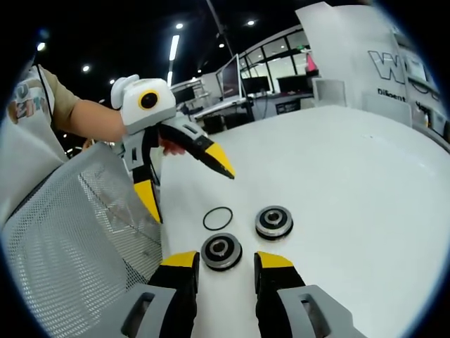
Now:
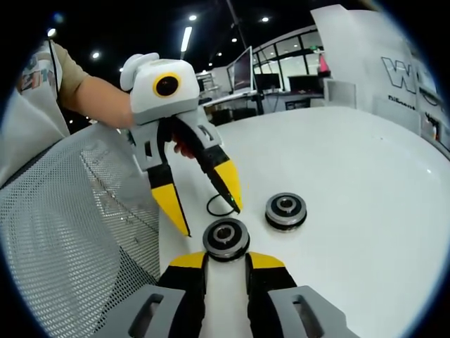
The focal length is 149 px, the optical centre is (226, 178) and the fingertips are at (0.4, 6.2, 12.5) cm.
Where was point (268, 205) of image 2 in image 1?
[257, 220]
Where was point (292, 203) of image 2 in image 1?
[278, 215]
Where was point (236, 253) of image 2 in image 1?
[231, 263]
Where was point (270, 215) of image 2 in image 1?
[259, 228]
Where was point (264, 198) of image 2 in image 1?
[254, 212]
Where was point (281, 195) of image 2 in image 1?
[269, 208]
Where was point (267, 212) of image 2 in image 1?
[256, 226]
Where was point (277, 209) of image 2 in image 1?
[265, 223]
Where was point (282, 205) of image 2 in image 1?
[269, 218]
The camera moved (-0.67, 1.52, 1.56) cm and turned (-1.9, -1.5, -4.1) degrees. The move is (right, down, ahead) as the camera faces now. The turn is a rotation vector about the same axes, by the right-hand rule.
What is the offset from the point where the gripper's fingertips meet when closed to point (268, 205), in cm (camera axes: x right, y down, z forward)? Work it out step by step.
Same point in image 1: (257, 220)
Lens distortion: small
Corrected for the turn = (257, 220) rotated by (1.9, 1.5, 4.1) degrees = (258, 217)
Parallax in y = 217 - 205 = 12 px
Pixels from centre = 217 - 178 = 39 px
Depth = (focal length * move down - pixels from centre * move ahead) / parallax = (149 * 1.52 - 39 * 1.56) / 12 = (226.48 - 60.84) / 12 = 165.64 / 12 = 13.8 cm
Right of the camera = (x - centre x) * depth / focal length = (268 - 226) * 13.8 / 149 = 3.9 cm
Down from the camera = (y - centre y) * depth / focal length = (205 - 178) * 13.8 / 149 = 2.5 cm
Offset = (right, down, depth) - fingertips = (3.9, 2.5, 13.8) - (0.4, 6.2, 12.5) = (3.5, -3.7, 1.3) cm
Is that point where the fingertips would close? no
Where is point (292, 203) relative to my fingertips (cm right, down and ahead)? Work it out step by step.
Same point in image 1: (278, 215)
Lens distortion: too large to triangulate
Depth by eye: about 13.6 cm
Right of the camera: about 6.5 cm
Down from the camera: about 2.4 cm
Offset = (right, down, depth) - fingertips = (6.5, 2.4, 13.6) - (0.4, 6.2, 12.5) = (6.1, -3.8, 1.1) cm
Is that point where the fingertips would close? no
